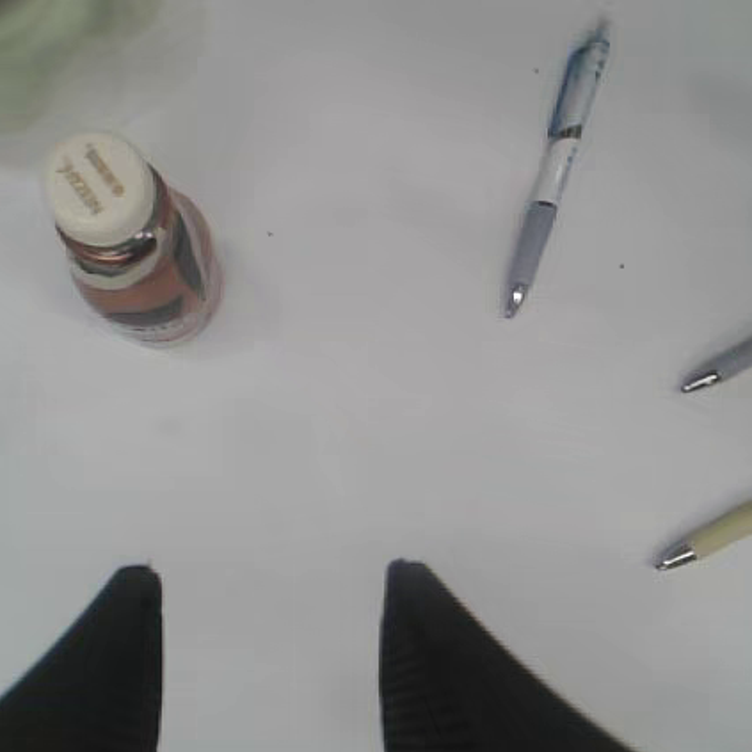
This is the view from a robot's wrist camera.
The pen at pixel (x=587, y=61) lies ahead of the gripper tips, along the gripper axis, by 34.3 cm.
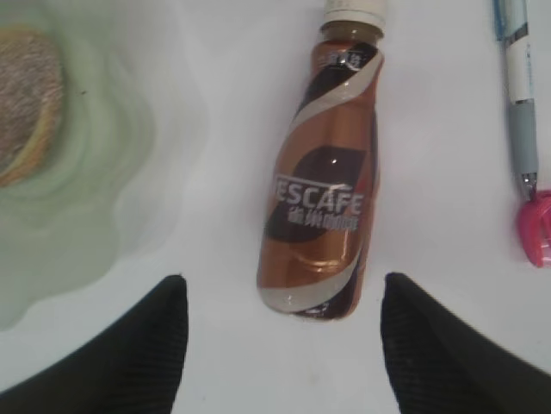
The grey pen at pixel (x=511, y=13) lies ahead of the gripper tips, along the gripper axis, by 14.4 cm.
